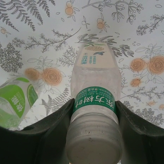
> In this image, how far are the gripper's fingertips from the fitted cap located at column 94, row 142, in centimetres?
6.1 centimetres.
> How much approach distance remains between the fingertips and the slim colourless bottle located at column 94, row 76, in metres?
0.024 metres.
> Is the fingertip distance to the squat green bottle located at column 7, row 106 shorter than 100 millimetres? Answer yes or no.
No.
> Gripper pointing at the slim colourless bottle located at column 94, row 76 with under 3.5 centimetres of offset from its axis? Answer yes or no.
Yes.
